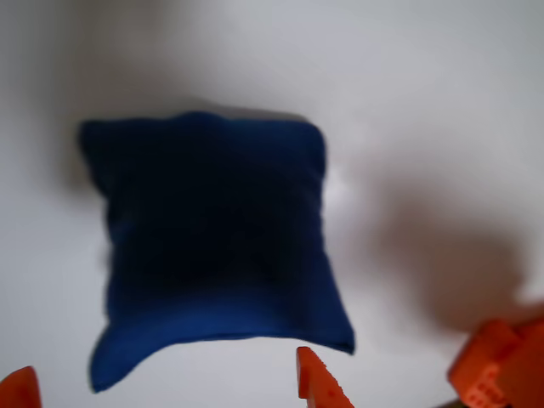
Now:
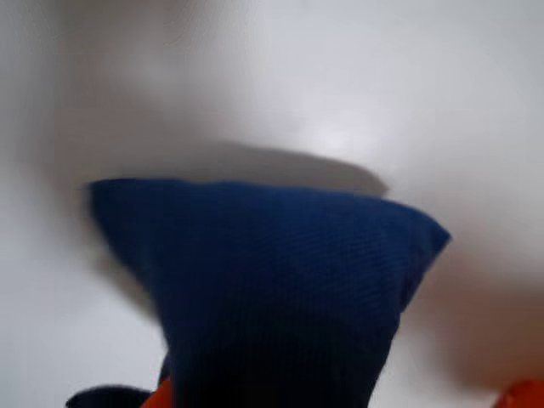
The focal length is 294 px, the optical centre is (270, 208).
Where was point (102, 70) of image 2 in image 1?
[183, 45]
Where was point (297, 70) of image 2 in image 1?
[333, 56]
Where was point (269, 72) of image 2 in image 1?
[312, 56]
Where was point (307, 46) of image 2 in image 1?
[342, 37]
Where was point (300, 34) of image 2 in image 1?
[338, 27]
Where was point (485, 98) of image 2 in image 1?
[474, 88]
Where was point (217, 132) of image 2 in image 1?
[265, 101]
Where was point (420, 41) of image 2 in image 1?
[427, 40]
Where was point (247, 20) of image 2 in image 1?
[299, 14]
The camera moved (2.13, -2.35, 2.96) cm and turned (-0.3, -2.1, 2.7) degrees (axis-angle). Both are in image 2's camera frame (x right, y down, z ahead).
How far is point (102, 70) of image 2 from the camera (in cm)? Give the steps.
Same point in image 1: (183, 45)
Lens distortion: small
Without the rotation = (183, 45) rotated by (0.3, 2.1, -2.7) degrees = (187, 49)
Shift in x = 187 − 102 = 85 px
Pixels from centre = 187 − 270 = -83 px
Depth = (focal length × move right − pixels from centre × move ahead) ÷ shift = (294 × 2.13 − (-83) × 2.96) ÷ 85 = (626.22 − (-245.68)) ÷ 85 = 871.9 ÷ 85 = 10.3 cm
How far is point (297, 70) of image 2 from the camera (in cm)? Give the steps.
Same point in image 1: (333, 56)
Lens distortion: small
Without the rotation = (333, 56) rotated by (0.3, 2.1, -2.7) degrees = (337, 50)
Shift in x = 337 − 297 = 40 px
Pixels from centre = 337 − 270 = 67 px
Depth = (focal length × move right − pixels from centre × move ahead) ÷ shift = (294 × 2.13 − 67 × 2.96) ÷ 40 = (626.22 − 198.32) ÷ 40 = 427.9 ÷ 40 = 10.7 cm
